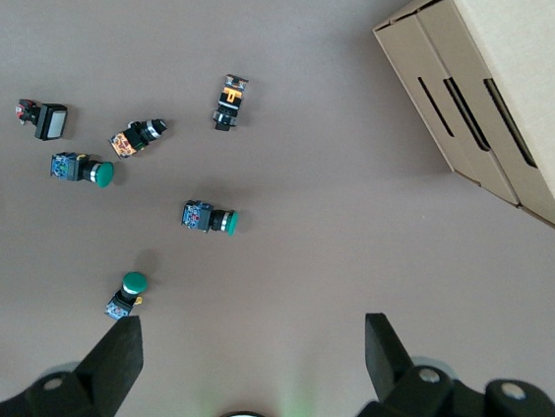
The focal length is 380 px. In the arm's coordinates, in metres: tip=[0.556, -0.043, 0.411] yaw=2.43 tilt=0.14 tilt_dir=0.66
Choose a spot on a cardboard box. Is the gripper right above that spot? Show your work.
Cardboard box: at (514, 71)
Where the gripper would land: (276, 151)
Gap right in the picture ~ 0.191 m
Gap up in the picture ~ 0.105 m
Picture right, in the arm's axes = (cos(yaw), sin(yaw)) = (cos(2.43), sin(2.43)) = (-0.757, 0.653)
Picture up, in the arm's axes = (-sin(yaw), cos(yaw)) = (-0.653, -0.757)
Move = gap right * picture right + gap up * picture up = 0.191 * (-0.757, 0.653) + 0.105 * (-0.653, -0.757) = (-0.213, 0.045) m
New position = tip + move = (0.556, -0.043) + (-0.213, 0.045) = (0.343, 0.002) m
Distance to move = sqrt((-0.213)**2 + 0.045**2) = 0.218 m
Lined up (within 0.02 m)? 0.218 >= 0.02, so no
